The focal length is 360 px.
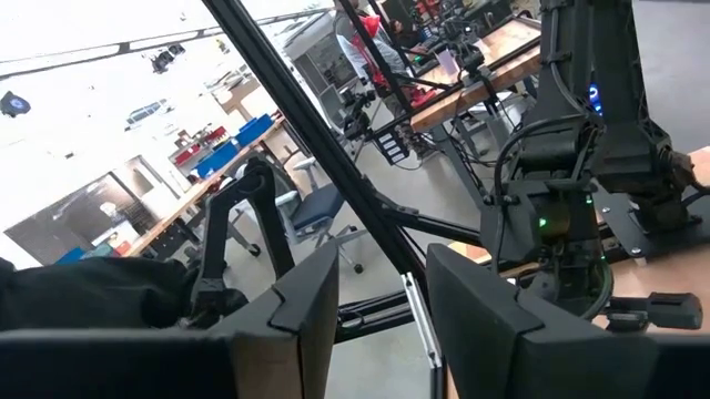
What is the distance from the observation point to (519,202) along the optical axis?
330 millimetres

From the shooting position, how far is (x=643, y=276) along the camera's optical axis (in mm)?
483

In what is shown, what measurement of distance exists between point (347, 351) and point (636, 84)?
6.272 feet

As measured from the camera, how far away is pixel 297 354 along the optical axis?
5.7 cm

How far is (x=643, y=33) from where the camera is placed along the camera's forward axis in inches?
116.93

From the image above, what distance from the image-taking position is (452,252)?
0.315 ft

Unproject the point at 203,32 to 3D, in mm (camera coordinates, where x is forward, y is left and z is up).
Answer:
(4670, 1956, 2145)

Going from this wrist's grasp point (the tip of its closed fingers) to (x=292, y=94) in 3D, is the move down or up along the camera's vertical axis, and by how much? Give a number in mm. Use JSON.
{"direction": "up", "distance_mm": 162}

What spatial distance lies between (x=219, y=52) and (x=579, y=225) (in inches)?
213.59

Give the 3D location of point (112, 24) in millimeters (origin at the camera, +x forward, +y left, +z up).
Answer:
(3789, 2559, 1828)

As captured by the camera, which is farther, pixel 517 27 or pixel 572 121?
pixel 517 27

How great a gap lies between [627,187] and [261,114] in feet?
16.201

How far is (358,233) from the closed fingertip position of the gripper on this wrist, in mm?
2906

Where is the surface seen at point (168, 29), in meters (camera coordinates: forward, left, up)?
(4.203, 2.181, 1.972)

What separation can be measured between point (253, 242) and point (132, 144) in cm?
178.7

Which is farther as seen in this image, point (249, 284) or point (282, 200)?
point (249, 284)

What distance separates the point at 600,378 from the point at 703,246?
0.606m

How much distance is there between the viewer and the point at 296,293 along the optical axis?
7.2cm

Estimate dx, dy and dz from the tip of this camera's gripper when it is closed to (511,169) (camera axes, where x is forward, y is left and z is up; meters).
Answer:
(0.271, -0.157, 0.048)

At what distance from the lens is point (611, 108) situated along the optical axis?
45.3 centimetres

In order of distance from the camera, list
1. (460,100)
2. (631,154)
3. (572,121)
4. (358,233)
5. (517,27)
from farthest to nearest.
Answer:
(358,233) > (517,27) > (460,100) > (631,154) > (572,121)

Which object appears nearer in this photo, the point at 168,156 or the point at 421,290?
the point at 421,290

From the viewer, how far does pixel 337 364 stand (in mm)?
1979

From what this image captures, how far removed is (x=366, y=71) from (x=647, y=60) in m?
2.213

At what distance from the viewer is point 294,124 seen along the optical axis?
52.1 centimetres

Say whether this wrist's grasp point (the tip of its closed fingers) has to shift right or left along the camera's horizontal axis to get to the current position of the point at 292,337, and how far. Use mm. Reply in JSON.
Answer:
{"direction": "left", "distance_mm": 20}

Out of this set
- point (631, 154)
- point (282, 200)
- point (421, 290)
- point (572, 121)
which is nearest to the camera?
point (572, 121)
